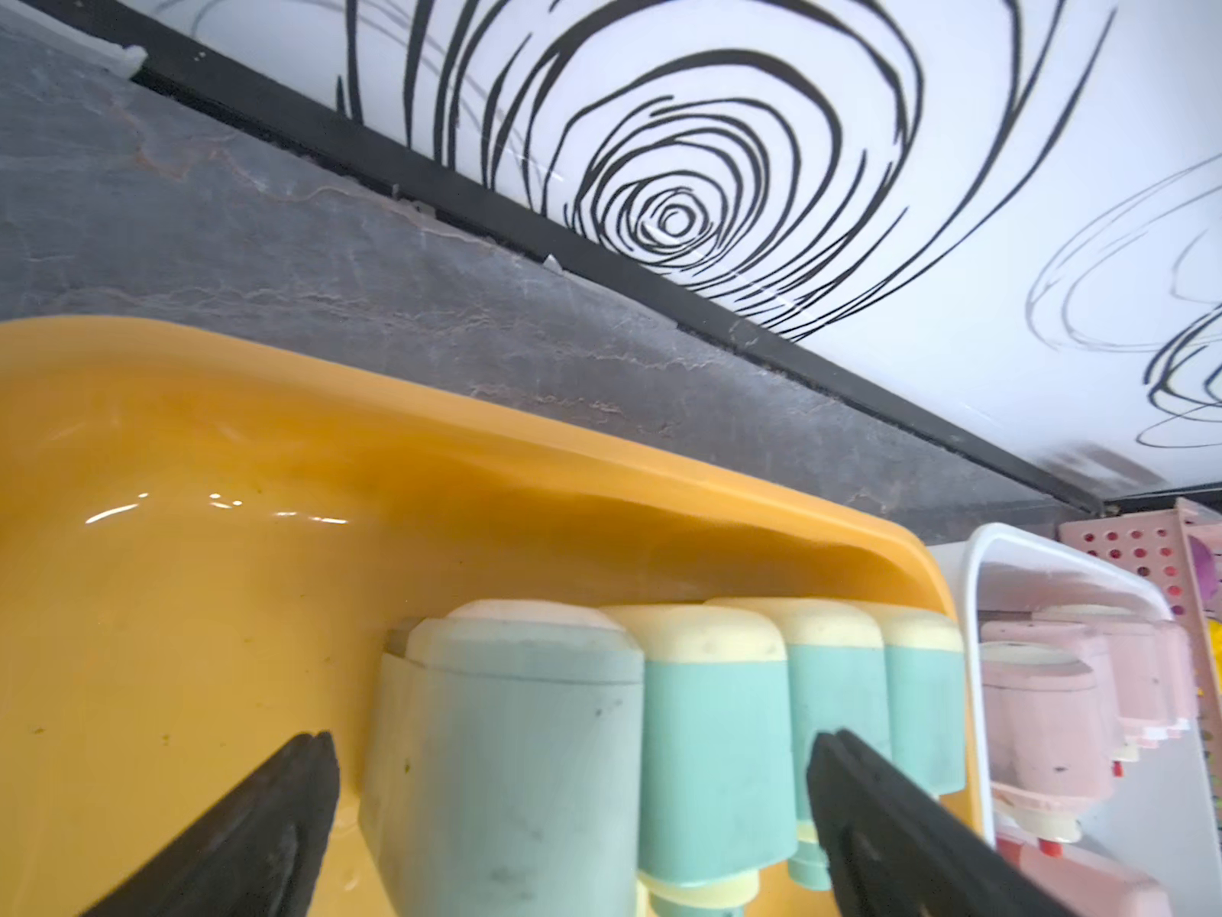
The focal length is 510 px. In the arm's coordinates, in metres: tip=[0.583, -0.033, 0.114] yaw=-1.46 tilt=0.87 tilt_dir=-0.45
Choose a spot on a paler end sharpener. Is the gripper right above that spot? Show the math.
Paler end sharpener: pixel (515, 754)
Going straight down, the gripper lands at: (542, 740)
Offset right in the image ≈ -0.004 m
Offset up in the image ≈ -0.003 m
Image right, in the arm's axes = (cos(yaw), sin(yaw)) = (cos(-1.46), sin(-1.46)) = (0.111, -0.994)
Image up, in the arm's axes = (-sin(yaw), cos(yaw)) = (0.994, 0.111)
Move = offset right × image right + offset up × image up = -0.004 × (0.111, -0.994) + (-0.003) × (0.994, 0.111) = (-0.003, 0.004) m
Goal = tip + move = (0.583, -0.033) + (-0.003, 0.004) = (0.580, -0.029) m
Distance to move = √((-0.003)² + 0.004²) = 0.005 m
Lined up (within 0.02 m)? 0.005 < 0.02, so yes
